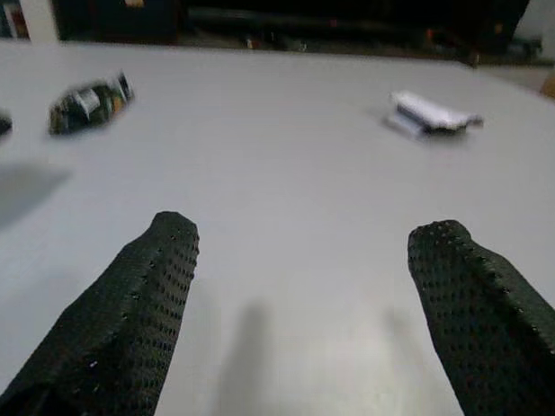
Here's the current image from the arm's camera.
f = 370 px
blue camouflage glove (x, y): not in frame
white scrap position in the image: 431,114
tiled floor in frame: no
